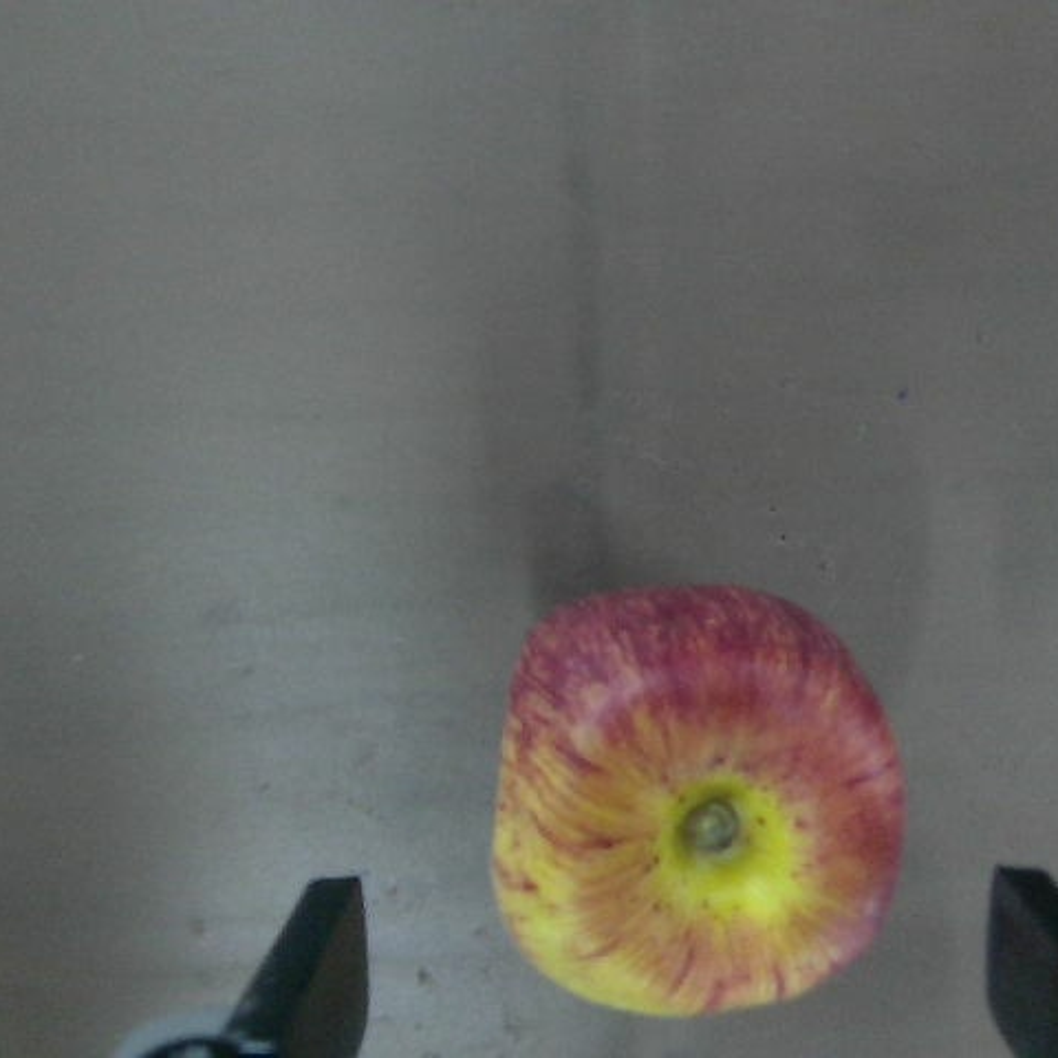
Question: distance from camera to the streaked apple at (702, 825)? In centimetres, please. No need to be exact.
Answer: 15 cm

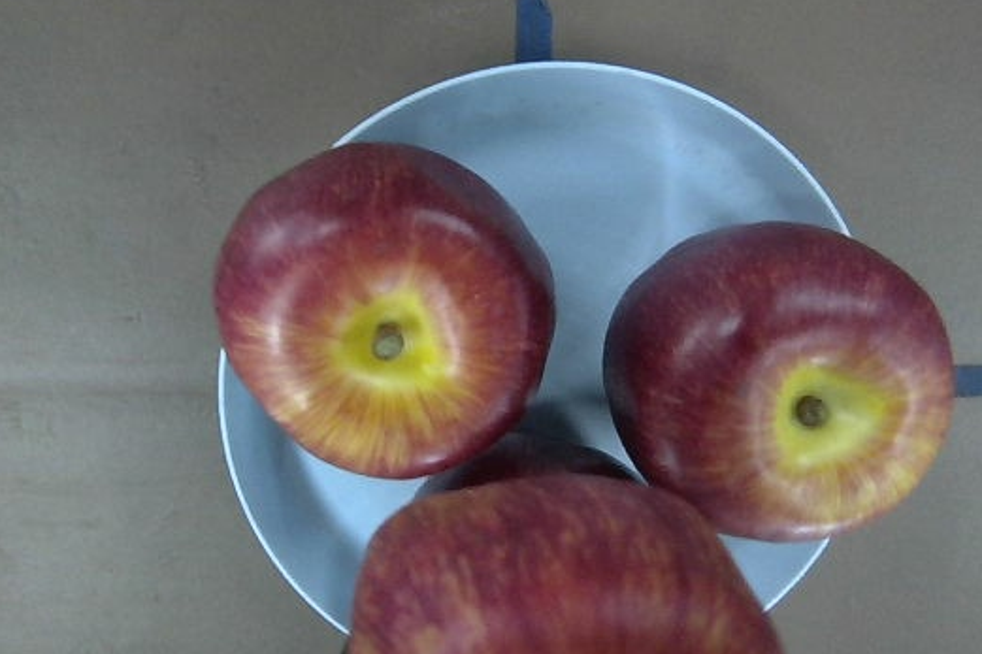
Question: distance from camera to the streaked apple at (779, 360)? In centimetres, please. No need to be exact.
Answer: 19 cm

